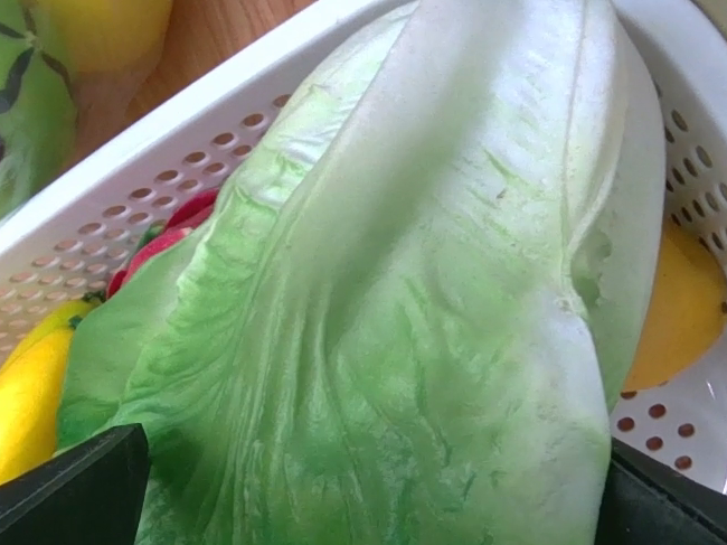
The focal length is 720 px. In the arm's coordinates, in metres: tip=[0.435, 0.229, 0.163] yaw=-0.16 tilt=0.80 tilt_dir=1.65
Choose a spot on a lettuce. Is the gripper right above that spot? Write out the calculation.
Lettuce: pixel (387, 379)
Spot straight below the gripper: (351, 443)
Error right in the picture: about 0.013 m
Error up in the picture: about 0.016 m
Picture right, in the arm's axes = (cos(yaw), sin(yaw)) = (cos(-0.16), sin(-0.16)) = (0.987, -0.159)
Picture up, in the arm's axes = (-sin(yaw), cos(yaw)) = (0.159, 0.987)
Move = error right * picture right + error up * picture up = 0.013 * (0.987, -0.159) + 0.016 * (0.159, 0.987) = (0.015, 0.014) m
New position = tip + move = (0.435, 0.229) + (0.015, 0.014) = (0.450, 0.243) m
Distance to move = sqrt(0.015^2 + 0.014^2) = 0.021 m
Lined up (within 0.02 m)? 0.021 >= 0.02, so no
